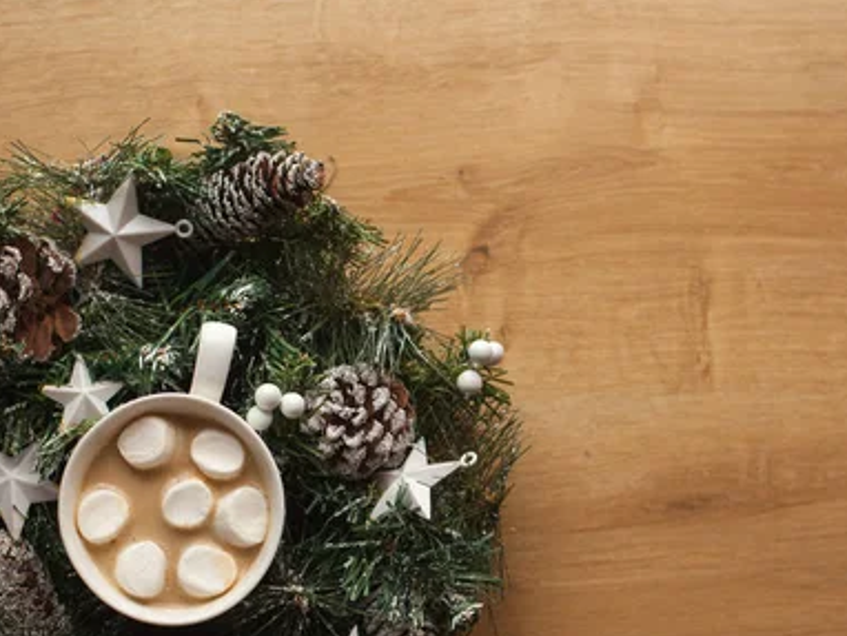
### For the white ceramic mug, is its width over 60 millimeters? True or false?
true

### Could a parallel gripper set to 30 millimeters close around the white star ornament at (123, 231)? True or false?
false

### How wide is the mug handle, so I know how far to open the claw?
From the image, the width of the mug handle is estimated at 14 millimeters.

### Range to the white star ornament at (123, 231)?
The depth at the white star ornament at (123, 231) is 866 millimeters.

